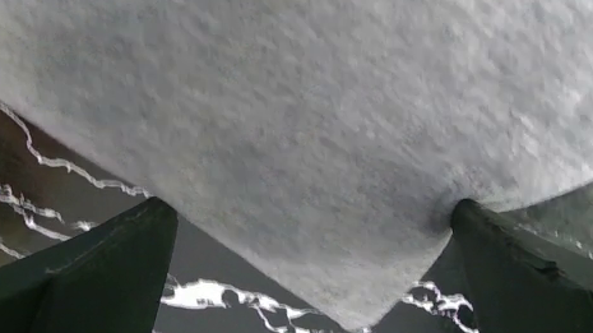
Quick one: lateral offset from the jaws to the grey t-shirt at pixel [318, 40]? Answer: right 0.1 centimeters
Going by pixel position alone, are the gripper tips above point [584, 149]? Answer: no
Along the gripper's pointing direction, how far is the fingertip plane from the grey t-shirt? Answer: 1.6 centimeters
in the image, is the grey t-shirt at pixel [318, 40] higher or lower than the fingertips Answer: higher
